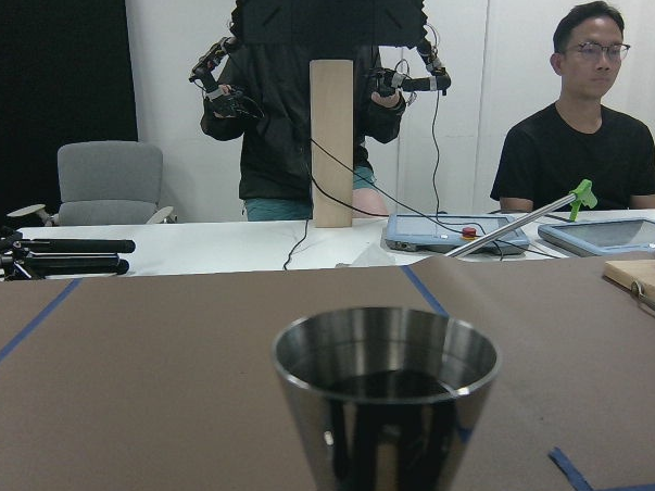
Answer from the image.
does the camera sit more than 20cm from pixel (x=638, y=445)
yes

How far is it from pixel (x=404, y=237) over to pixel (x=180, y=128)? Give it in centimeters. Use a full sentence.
The 3D distance between pixel (x=404, y=237) and pixel (x=180, y=128) comes to 161.3cm.

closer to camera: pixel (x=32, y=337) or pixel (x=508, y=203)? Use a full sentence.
Weighing pixel (x=32, y=337) against pixel (x=508, y=203) for camera distance, the nearer is pixel (x=32, y=337).

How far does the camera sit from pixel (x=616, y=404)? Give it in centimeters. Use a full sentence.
The distance from the camera to pixel (x=616, y=404) is 36.0cm.

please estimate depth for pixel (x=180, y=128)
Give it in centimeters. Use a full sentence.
The photo places pixel (x=180, y=128) at a depth of 234.7cm.

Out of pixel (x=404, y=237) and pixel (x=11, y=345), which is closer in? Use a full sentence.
Of pixel (x=404, y=237) and pixel (x=11, y=345), the one in front from the camera's view is pixel (x=11, y=345).

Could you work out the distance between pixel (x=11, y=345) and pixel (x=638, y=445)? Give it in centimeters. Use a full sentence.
The segment joining pixel (x=11, y=345) and pixel (x=638, y=445) has a length of 49.9cm.

